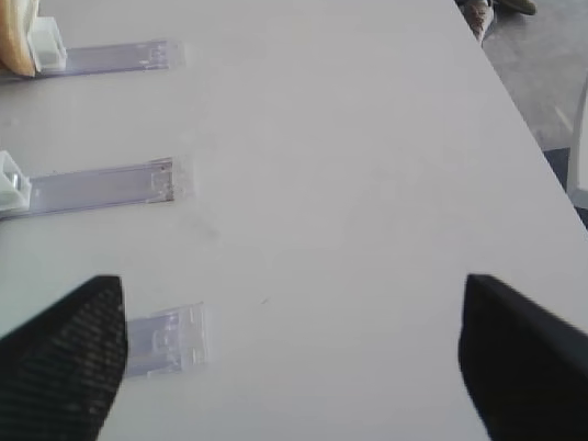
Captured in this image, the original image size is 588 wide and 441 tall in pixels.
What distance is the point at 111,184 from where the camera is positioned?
0.399 metres

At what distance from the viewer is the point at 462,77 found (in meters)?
0.465

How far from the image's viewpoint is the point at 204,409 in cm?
31.0

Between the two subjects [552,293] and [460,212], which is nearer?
[552,293]

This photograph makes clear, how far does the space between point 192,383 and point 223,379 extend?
1.8 cm

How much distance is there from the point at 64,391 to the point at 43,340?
0.011 metres

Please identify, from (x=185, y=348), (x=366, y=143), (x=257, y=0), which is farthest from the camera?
(x=257, y=0)

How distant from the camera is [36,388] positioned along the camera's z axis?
85mm

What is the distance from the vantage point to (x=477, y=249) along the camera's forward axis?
36.8 cm

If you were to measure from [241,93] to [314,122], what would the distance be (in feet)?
0.230

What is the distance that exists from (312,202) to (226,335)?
115 millimetres

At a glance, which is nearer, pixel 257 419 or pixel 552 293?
pixel 257 419

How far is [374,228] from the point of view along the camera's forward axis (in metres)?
0.378

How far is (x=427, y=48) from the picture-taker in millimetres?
487

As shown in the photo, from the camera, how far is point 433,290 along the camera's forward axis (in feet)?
1.153

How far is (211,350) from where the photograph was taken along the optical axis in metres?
0.329

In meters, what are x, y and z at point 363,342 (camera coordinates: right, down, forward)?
(0.043, 0.075, 0.332)

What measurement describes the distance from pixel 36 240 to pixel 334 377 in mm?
222

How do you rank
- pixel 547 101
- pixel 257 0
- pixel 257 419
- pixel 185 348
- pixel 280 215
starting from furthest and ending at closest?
pixel 547 101, pixel 257 0, pixel 280 215, pixel 185 348, pixel 257 419

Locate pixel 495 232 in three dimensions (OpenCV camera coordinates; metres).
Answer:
(0.140, 0.008, 0.375)

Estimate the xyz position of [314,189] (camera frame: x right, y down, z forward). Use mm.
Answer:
(15, -23, 398)

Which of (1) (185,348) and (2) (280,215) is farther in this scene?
(2) (280,215)

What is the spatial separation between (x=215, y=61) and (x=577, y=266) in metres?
0.333
